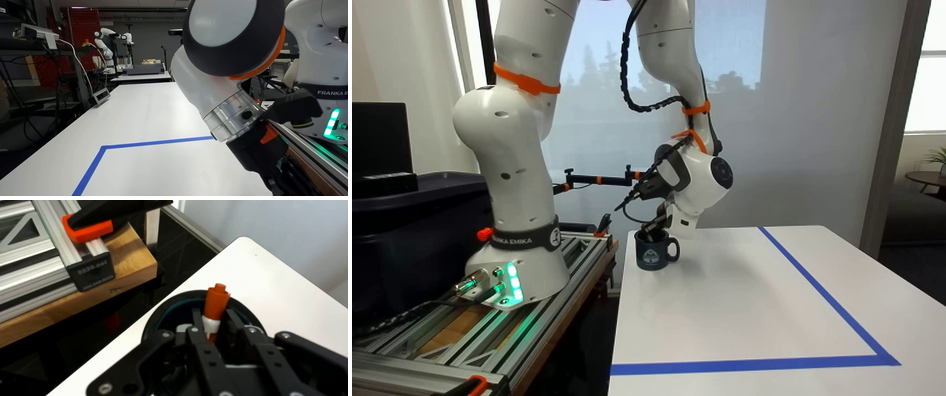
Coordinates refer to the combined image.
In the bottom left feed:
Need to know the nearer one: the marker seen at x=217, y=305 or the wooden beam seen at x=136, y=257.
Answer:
The marker is nearer the lens.
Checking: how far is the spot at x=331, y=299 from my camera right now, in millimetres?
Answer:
313 mm or so.
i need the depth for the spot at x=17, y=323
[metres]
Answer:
Its depth is about 0.174 m.
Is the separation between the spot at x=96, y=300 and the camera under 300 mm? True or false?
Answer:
true
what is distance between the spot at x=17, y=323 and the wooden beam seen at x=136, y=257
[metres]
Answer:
0.126 m or so.
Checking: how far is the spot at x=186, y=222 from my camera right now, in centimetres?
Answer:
Estimated at 143.7 cm.
